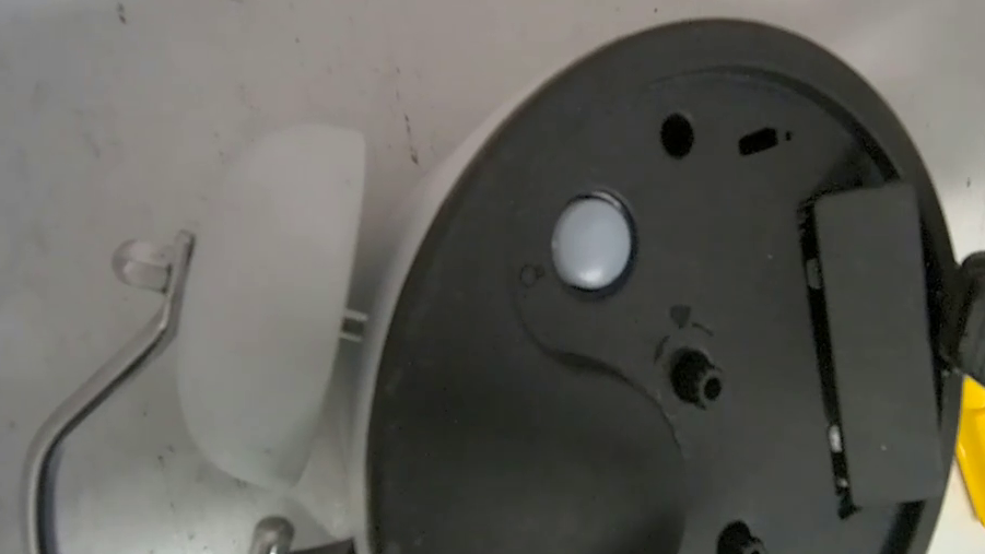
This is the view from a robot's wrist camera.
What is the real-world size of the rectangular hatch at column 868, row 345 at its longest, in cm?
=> 5.4 cm.
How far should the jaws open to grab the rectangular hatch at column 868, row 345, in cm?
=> 1.8 cm.
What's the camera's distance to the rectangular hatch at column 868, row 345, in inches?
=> 5.1 in.
